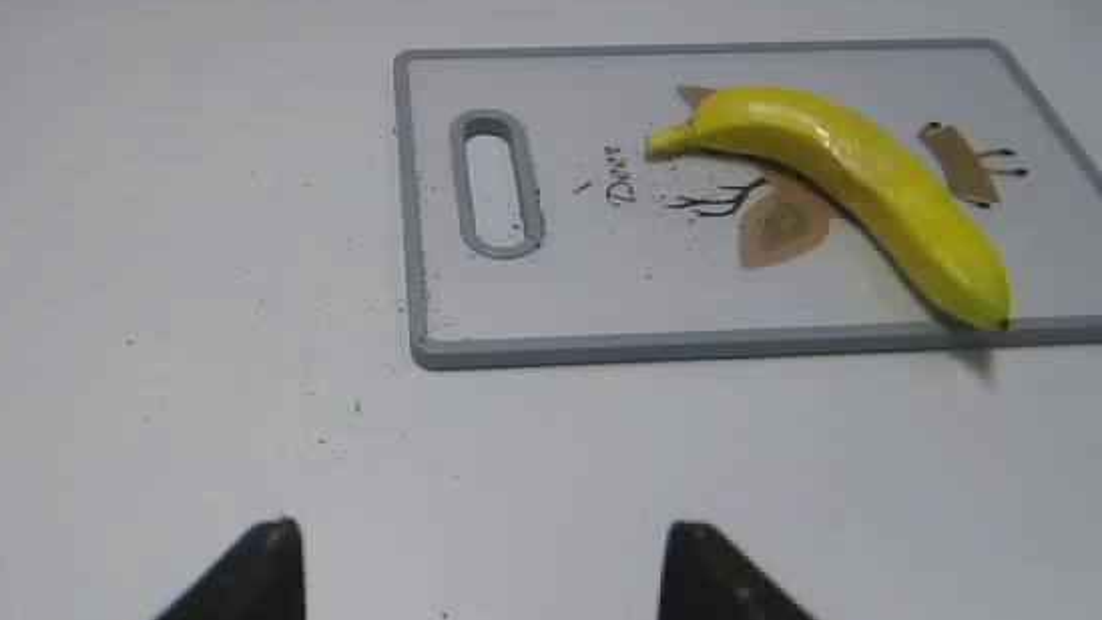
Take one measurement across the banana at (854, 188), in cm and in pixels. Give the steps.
Real span ≈ 16.5 cm
Edge pixels: (697, 106), (1003, 267)
Apparent span = √((1003 − 697)² + (267 − 106)²) = 346 px
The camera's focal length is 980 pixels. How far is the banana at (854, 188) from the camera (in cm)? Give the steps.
Distance = focal length × real span ÷ apparent span = 980 × 16.5 ÷ 346 = 46.7 cm
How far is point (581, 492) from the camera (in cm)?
38.8
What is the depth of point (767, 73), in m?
0.57
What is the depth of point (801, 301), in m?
0.45
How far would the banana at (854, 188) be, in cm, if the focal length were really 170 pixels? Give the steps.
Distance = focal length × real span ÷ apparent span = 170 × 16.5 ÷ 346 = 8.1 cm
